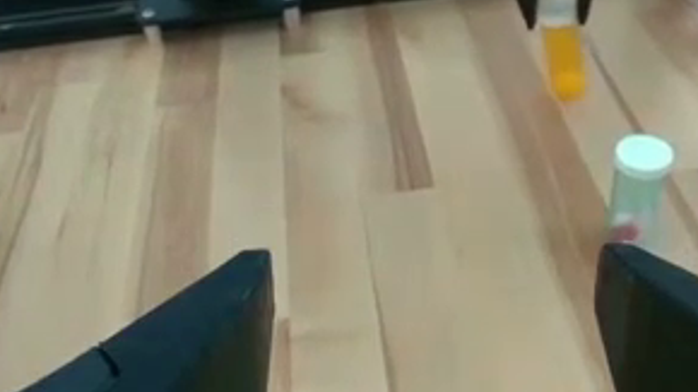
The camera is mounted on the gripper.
From the camera, how far is point [415, 345]? I need it in cm.
Answer:
38.1 cm
Which is farther out, point [487, 203] or point [227, 318]?
Answer:
point [487, 203]
Let me check the distance from point [251, 92] to point [58, 292]. I need it in cm.
Answer:
19.2 cm
How far is point [588, 256] from where the picture was taken? I need it in cm.
Answer:
41.0 cm
Give me the depth of point [321, 30]. I need it in cm.
Answer:
59.2 cm
Distance of point [251, 92] from the lens? I need it in cm.
Answer:
54.2 cm
How far away does point [58, 292] sit from the point where this was shot? I need it in cm.
Answer:
42.4 cm
